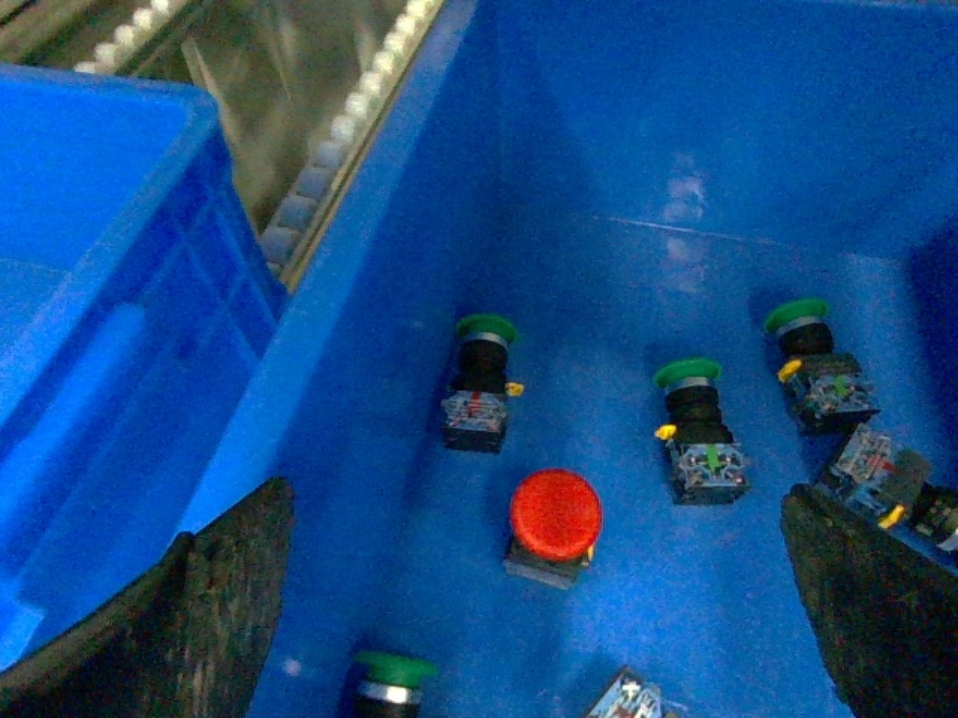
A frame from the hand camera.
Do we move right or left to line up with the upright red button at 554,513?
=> right
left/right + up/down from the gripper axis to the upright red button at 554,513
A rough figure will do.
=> 0.02 metres right, 0.11 metres down
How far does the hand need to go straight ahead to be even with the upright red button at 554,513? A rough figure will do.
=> 0.11 metres
